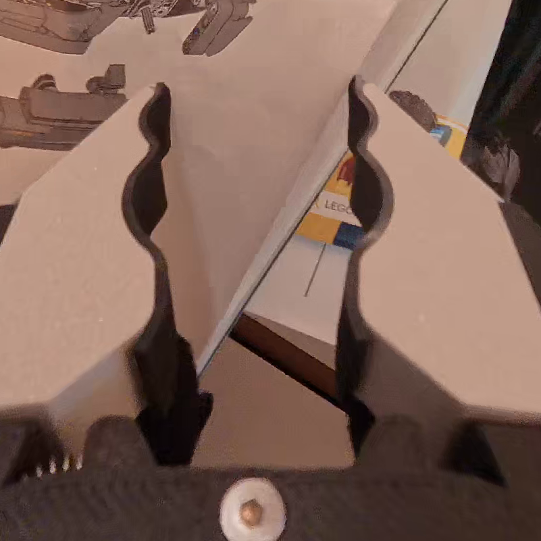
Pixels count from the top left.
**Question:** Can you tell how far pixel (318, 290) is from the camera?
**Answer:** 18.7 centimetres

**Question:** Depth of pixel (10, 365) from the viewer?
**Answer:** 7.0 centimetres

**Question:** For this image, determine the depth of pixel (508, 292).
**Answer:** 8.0 centimetres

